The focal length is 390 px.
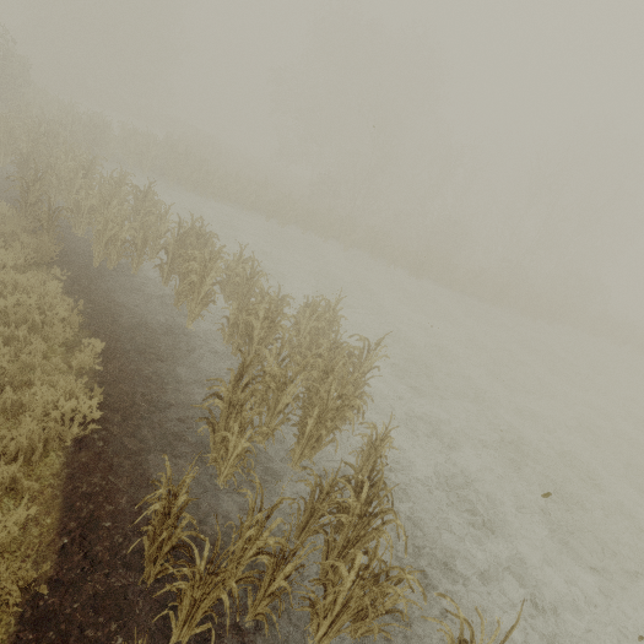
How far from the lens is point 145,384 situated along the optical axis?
7104 millimetres

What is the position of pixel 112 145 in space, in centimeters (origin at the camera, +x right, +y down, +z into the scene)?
(-1113, -941, 1988)

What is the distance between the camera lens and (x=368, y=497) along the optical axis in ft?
18.7

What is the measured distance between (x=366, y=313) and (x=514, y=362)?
24.0ft

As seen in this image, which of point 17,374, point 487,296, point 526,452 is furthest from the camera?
point 487,296

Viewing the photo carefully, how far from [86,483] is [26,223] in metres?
7.91

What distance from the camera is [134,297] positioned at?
951 cm

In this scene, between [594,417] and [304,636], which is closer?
[304,636]

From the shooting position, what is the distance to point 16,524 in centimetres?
442

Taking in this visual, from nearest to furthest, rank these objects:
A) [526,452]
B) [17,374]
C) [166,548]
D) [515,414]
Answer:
[166,548]
[17,374]
[526,452]
[515,414]

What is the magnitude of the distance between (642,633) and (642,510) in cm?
484

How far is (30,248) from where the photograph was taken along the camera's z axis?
8.58 metres

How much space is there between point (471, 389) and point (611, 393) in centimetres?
1082

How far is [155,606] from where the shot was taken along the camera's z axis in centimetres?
436

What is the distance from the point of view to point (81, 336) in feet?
24.5

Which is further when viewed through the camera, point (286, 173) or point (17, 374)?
point (286, 173)

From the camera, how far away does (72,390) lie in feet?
19.5

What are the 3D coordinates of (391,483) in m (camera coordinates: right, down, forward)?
(1.31, 3.02, 7.67)

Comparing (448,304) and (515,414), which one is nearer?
(515,414)

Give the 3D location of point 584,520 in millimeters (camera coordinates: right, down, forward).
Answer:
(5925, 4451, 9407)

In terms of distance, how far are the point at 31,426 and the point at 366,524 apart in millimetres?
4309

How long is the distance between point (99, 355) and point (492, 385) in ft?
41.1

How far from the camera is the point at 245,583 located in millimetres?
4639
